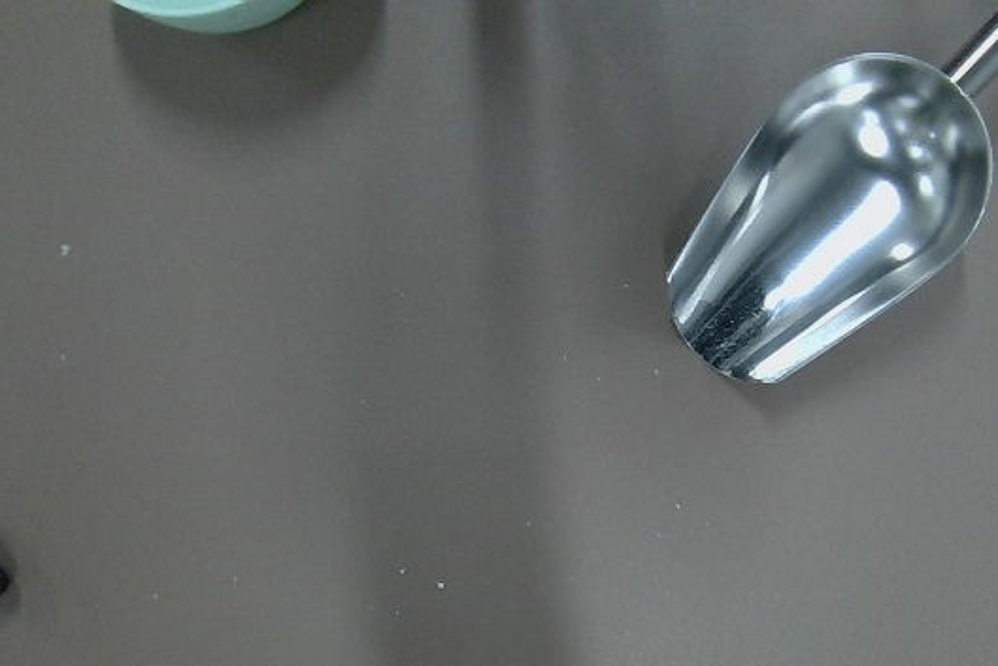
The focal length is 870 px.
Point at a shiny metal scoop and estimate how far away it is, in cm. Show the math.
Position in the image: (857, 189)
Edge pixels: (785, 101), (962, 242)
Size in pixels = sqrt((962 - 785)^2 + (242 - 101)^2) = 226 px
Real size ≈ 9.5 cm
Distance = focal length * real size / size in pixels = 870 * 9.5 / 226 = 36.6 cm
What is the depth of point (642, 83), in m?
0.405
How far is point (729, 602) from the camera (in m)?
0.403
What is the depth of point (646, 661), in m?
0.406
